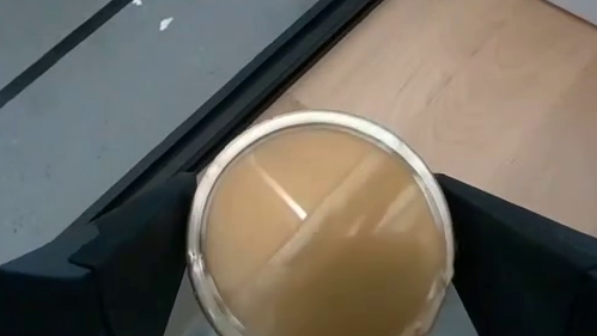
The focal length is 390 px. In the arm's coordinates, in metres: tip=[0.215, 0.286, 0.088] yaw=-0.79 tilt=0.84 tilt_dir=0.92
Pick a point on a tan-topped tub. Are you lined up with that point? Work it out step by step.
Tan-topped tub: pixel (322, 223)
Spot straight below the gripper: (311, 195)
Gap right in the image ~ 0.004 m
Gap up in the image ~ -0.012 m
Image right, in the arm's axes = (cos(yaw), sin(yaw)) = (cos(-0.79), sin(-0.79)) = (0.704, -0.710)
Image up, in the arm's axes = (-sin(yaw), cos(yaw)) = (0.710, 0.704)
Move = gap right * image right + gap up * image up = 0.004 * (0.704, -0.710) + (-0.012) * (0.710, 0.704) = (-0.006, -0.011) m
Target = tip + move = (0.215, 0.286) + (-0.006, -0.011) = (0.209, 0.275) m
Length of the move = sqrt((-0.006)**2 + (-0.011)**2) = 0.013 m
Lined up (within 0.02 m)? 0.013 < 0.02, so yes
